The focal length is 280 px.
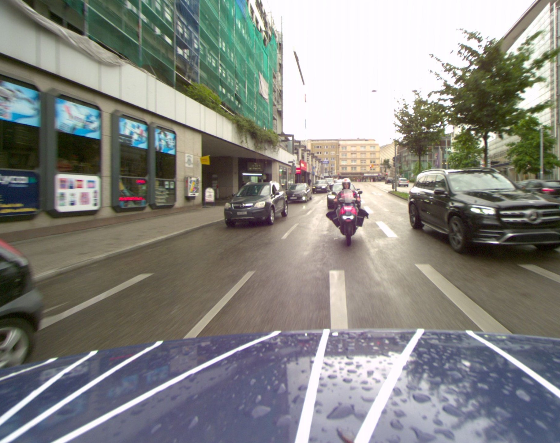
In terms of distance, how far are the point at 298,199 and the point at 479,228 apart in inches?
647

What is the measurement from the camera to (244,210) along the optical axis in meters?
10.4

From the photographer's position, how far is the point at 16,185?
8626 millimetres

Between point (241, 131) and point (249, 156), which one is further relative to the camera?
point (249, 156)

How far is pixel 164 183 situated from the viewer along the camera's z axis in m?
14.8

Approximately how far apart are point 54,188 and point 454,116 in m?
12.9

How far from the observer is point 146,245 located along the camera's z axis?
8.92 metres

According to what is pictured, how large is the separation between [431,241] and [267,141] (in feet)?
70.0

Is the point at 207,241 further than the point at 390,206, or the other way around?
the point at 390,206

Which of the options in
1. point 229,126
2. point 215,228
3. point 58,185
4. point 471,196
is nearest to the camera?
point 471,196

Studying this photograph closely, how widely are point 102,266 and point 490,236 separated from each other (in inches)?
324

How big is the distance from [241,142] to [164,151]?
8.47 metres

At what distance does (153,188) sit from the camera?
13225 millimetres

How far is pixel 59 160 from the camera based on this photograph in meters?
11.0

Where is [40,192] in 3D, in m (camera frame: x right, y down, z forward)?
(-6.73, -0.91, 9.32)

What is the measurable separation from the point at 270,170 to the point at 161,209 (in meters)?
18.3

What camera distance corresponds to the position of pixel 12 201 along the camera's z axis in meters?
8.62

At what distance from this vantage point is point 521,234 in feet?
14.6

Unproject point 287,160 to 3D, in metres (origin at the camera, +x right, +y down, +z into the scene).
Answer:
(1.21, -7.62, 34.62)

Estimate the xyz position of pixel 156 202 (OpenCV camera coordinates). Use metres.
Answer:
(-5.38, -0.94, 13.71)

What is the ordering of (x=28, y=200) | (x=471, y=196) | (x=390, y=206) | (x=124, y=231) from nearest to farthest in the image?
(x=471, y=196)
(x=28, y=200)
(x=124, y=231)
(x=390, y=206)

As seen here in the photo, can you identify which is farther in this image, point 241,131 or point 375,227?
point 241,131

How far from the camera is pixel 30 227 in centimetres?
923
